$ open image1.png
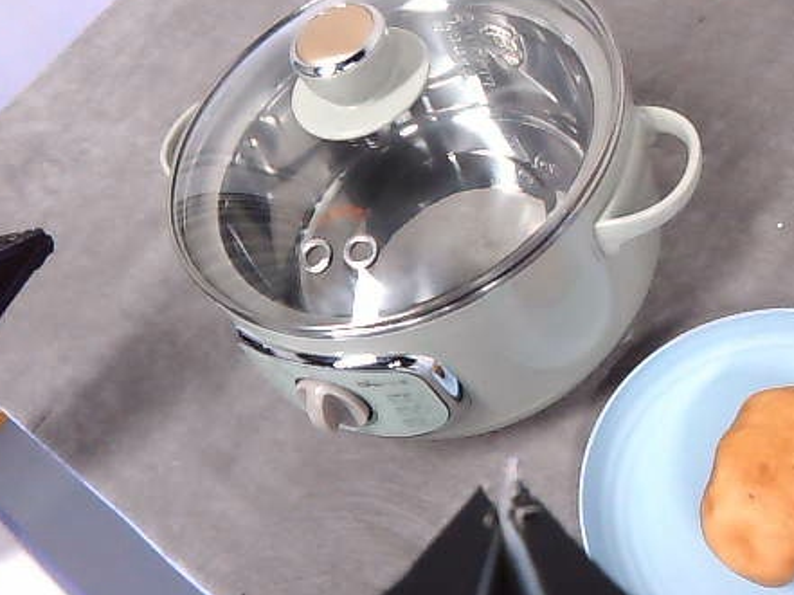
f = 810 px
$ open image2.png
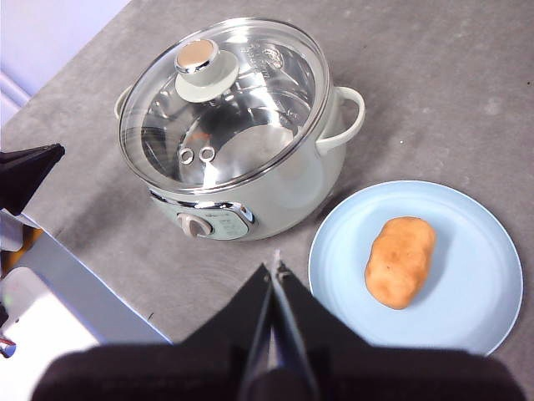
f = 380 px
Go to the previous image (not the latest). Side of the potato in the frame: right.
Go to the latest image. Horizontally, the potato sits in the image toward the right.
